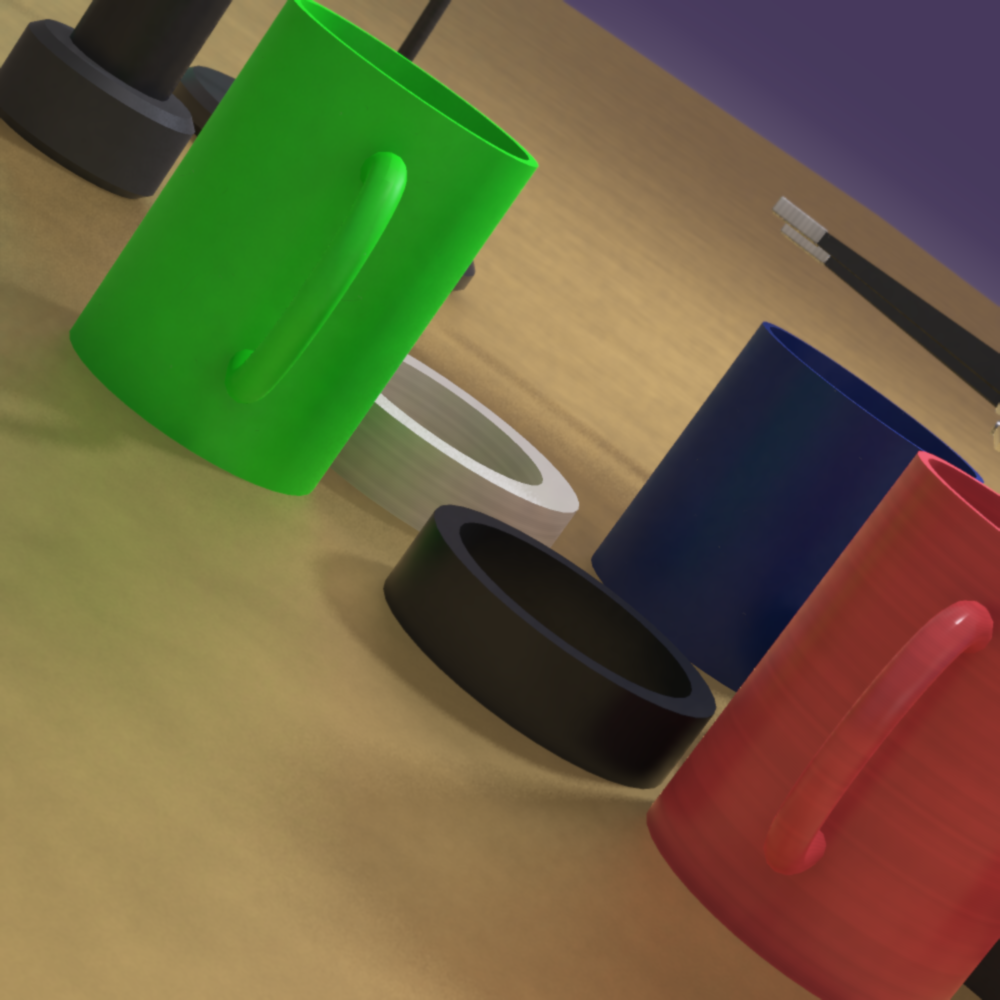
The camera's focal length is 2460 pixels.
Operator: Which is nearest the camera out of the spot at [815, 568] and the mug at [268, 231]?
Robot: mug at [268, 231]
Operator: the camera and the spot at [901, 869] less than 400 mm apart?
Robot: No.
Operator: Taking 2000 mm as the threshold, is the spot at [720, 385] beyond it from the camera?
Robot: No.
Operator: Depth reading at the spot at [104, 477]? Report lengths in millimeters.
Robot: 588
